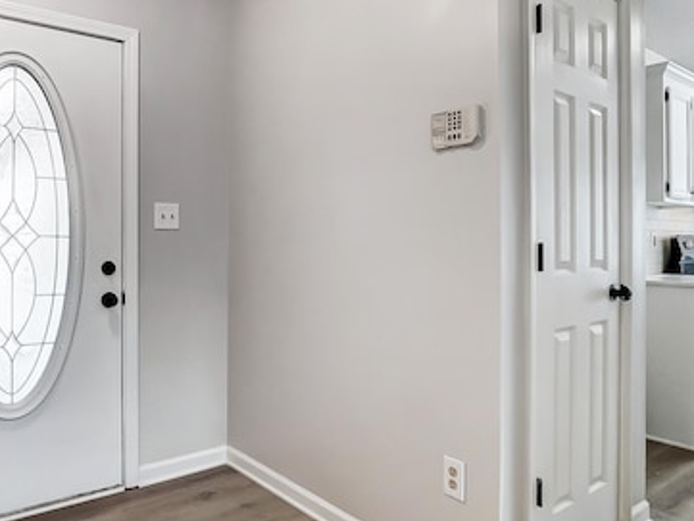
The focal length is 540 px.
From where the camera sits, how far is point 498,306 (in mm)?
1718

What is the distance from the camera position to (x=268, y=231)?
265 cm

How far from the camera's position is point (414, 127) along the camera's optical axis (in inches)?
77.1

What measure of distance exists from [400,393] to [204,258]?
4.38 ft

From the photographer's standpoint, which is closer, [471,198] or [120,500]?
[471,198]

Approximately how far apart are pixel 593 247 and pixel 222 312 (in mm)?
1798

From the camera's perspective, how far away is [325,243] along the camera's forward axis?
235cm

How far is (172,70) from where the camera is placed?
2.66 meters

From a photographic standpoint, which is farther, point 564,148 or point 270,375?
point 270,375

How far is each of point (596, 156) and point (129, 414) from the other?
2.31 m

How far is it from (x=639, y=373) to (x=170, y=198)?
2.24 m

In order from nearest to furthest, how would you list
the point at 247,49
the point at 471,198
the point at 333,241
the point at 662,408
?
the point at 471,198
the point at 333,241
the point at 247,49
the point at 662,408

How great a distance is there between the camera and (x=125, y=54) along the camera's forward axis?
249cm

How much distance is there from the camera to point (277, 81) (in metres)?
2.57

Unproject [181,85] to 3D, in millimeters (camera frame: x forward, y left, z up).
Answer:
(2701, 858, 901)

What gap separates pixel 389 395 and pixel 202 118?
5.61 feet

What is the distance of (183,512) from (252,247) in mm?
1274

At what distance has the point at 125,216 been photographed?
2487mm

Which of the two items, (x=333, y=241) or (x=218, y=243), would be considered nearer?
(x=333, y=241)

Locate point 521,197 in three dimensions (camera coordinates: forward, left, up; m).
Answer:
(1.79, -0.54, 0.20)

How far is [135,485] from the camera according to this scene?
254 cm

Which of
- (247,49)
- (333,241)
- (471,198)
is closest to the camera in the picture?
(471,198)

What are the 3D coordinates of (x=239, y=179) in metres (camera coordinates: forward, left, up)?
(2.82, 0.58, 0.43)
